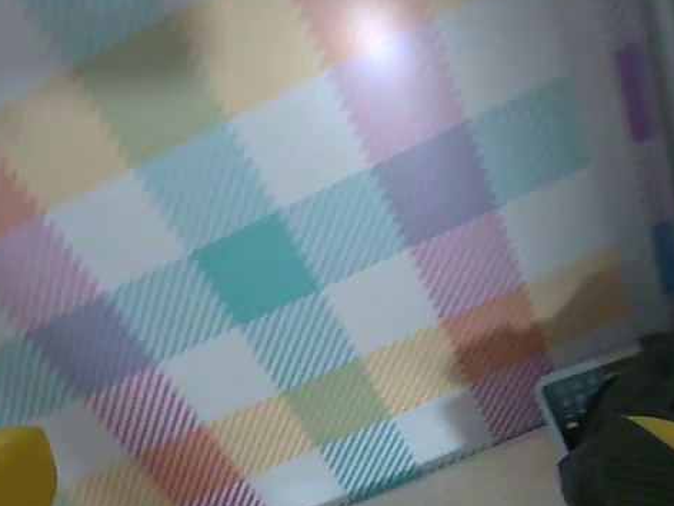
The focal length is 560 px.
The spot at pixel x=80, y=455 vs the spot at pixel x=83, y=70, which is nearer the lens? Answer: The spot at pixel x=83, y=70 is closest.
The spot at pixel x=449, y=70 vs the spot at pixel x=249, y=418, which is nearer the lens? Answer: The spot at pixel x=449, y=70 is closest.
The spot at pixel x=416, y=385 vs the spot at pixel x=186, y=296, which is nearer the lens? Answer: The spot at pixel x=186, y=296 is closest.
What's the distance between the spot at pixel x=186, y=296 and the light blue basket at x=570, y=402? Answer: My estimate is 36.0 centimetres.
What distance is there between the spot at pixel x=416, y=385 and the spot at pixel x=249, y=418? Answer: Close to 17.4 centimetres.
